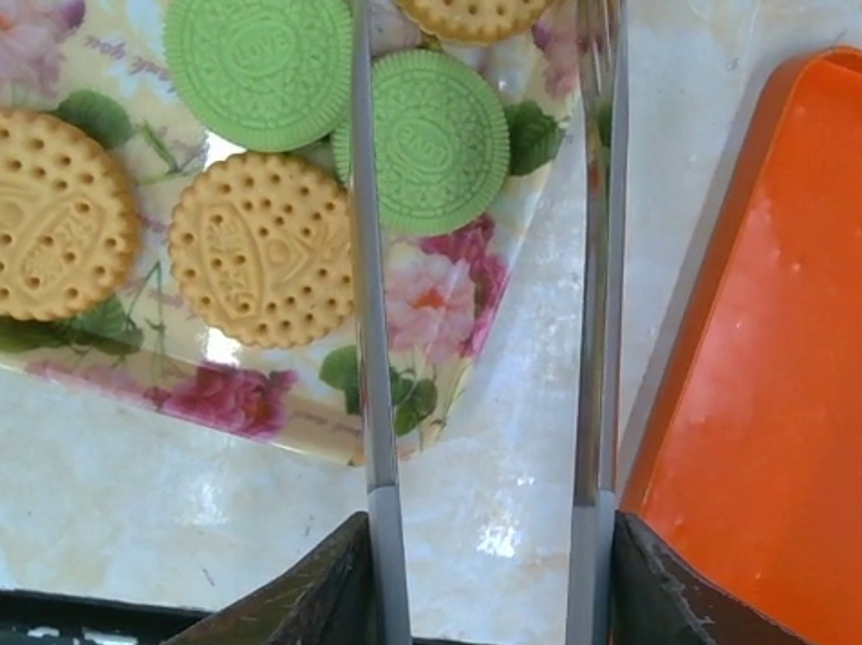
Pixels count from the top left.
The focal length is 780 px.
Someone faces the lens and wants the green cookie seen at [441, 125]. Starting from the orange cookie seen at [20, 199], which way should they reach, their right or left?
left
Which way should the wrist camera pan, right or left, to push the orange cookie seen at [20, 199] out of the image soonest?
right
